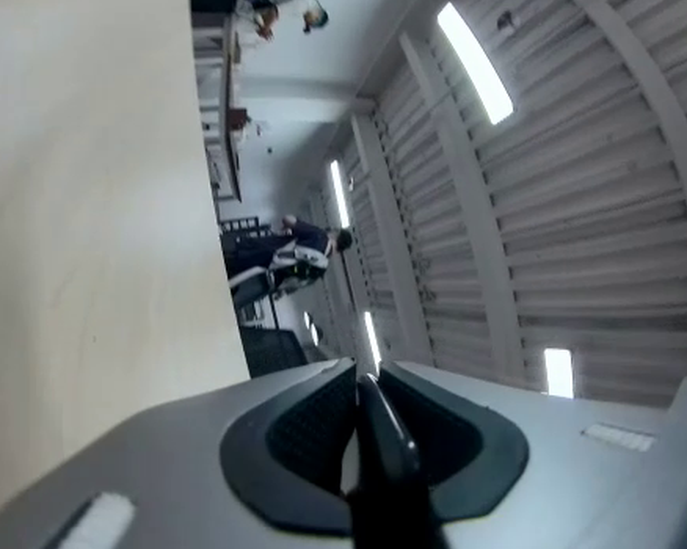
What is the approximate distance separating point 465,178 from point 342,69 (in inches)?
96.02

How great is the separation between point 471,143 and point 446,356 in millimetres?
2895

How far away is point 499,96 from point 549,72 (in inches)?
29.57

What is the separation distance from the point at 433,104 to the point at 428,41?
1.086 meters

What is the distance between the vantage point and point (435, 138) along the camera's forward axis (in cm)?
248.9

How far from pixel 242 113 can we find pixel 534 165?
2.439 metres

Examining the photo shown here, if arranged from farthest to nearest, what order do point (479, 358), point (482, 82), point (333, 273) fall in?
point (333, 273) > point (479, 358) > point (482, 82)

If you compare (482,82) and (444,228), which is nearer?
(482,82)

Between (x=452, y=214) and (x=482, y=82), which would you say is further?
(x=452, y=214)

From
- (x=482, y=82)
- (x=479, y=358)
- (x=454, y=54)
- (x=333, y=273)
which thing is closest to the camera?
(x=482, y=82)

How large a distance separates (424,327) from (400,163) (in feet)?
8.332

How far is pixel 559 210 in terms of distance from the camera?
144.9 cm

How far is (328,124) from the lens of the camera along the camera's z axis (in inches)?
151.16

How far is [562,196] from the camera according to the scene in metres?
1.391

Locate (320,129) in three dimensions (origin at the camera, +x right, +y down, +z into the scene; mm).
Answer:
(-460, -2682, 3893)

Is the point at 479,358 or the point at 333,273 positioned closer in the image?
the point at 479,358

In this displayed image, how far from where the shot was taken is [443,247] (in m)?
2.859

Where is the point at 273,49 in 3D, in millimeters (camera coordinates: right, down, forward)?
(-937, -2762, 2132)

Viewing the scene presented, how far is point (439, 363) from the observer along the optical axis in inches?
134.12

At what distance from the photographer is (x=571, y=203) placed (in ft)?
4.377

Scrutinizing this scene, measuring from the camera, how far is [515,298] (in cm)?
204.8

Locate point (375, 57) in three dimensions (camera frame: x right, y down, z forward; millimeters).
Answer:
(403, -3018, 2471)

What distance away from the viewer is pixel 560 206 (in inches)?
56.16
